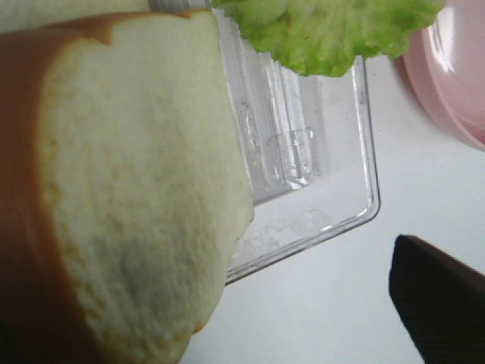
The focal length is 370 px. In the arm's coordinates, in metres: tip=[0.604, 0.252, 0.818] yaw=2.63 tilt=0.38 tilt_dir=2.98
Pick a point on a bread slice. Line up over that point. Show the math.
Bread slice: pixel (19, 14)
Where the gripper would land: (181, 188)
Offset right in the image ≈ -0.056 m
Offset up in the image ≈ 0.072 m
Image right, in the arm's axes = (cos(yaw), sin(yaw)) = (cos(2.63), sin(2.63)) = (-0.872, 0.490)
Image up, in the arm's axes = (-sin(yaw), cos(yaw)) = (-0.490, -0.872)
Move = offset right * image right + offset up * image up = -0.056 * (-0.872, 0.490) + 0.072 * (-0.490, -0.872) = (0.014, -0.090) m
New position = tip + move = (0.604, 0.252) + (0.014, -0.090) = (0.618, 0.162) m
Length of the move = sqrt(0.014^2 + (-0.090)^2) = 0.091 m
Lined up to begin with (within 0.02 m)? 0.091 >= 0.02, so no
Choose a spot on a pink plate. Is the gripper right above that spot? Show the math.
Pink plate: pixel (445, 57)
Where the gripper would land: (181, 188)
Offset right in the image ≈ 0.174 m
Offset up in the image ≈ 0.072 m
Image right, in the arm's axes = (cos(yaw), sin(yaw)) = (cos(2.63), sin(2.63)) = (-0.872, 0.490)
Image up, in the arm's axes = (-sin(yaw), cos(yaw)) = (-0.490, -0.872)
Move = offset right * image right + offset up * image up = 0.174 * (-0.872, 0.490) + 0.072 * (-0.490, -0.872) = (-0.187, 0.022) m
New position = tip + move = (0.604, 0.252) + (-0.187, 0.022) = (0.417, 0.274) m
Length of the move = sqrt((-0.187)^2 + 0.022^2) = 0.188 m
Lined up (within 0.02 m)? 0.188 >= 0.02, so no
